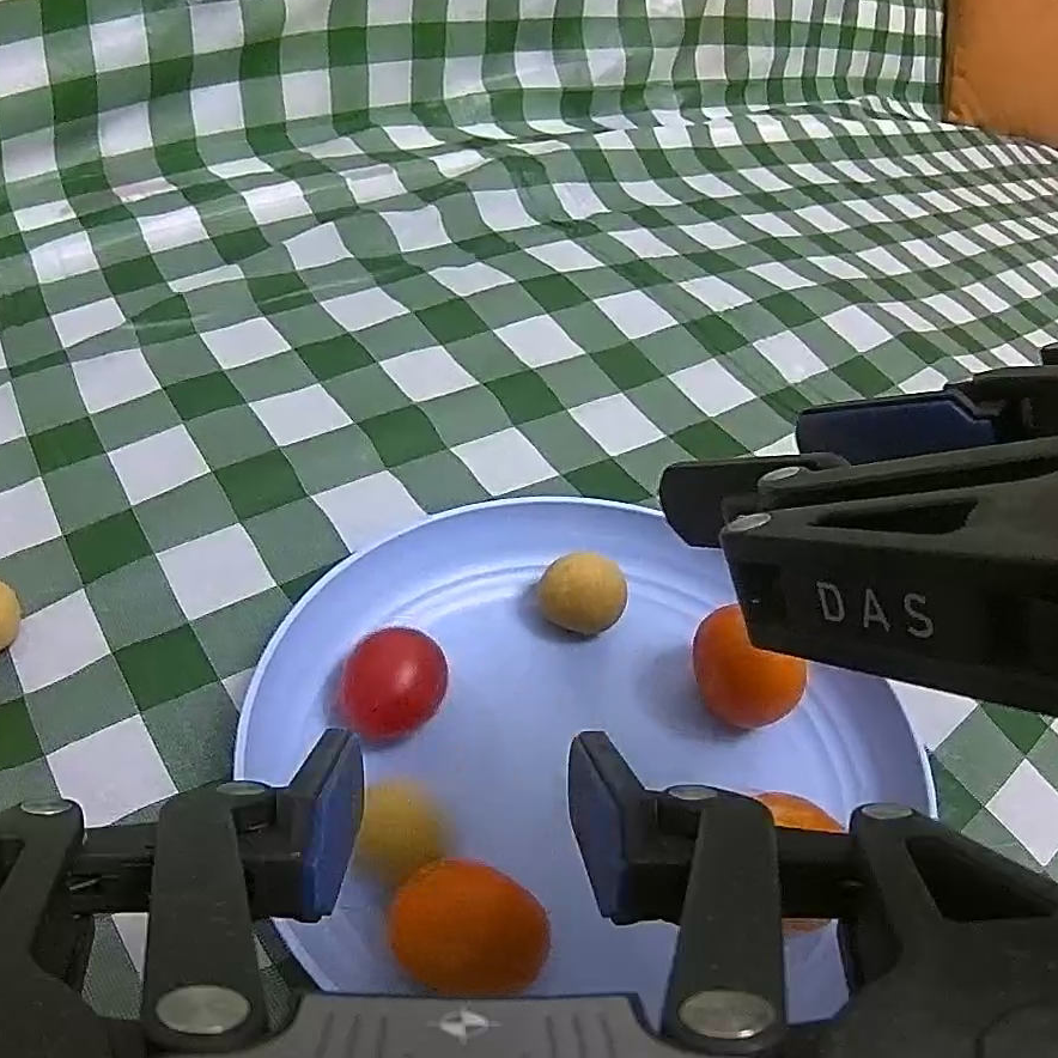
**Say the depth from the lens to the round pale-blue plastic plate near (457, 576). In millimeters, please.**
294 millimeters

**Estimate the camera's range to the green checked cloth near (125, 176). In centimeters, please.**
48.1 centimeters

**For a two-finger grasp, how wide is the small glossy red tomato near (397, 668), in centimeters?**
3.0 centimeters

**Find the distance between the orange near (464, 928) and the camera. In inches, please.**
7.4 inches

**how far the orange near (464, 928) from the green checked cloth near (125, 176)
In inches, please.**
18.6 inches

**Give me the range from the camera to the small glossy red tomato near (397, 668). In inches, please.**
9.7 inches

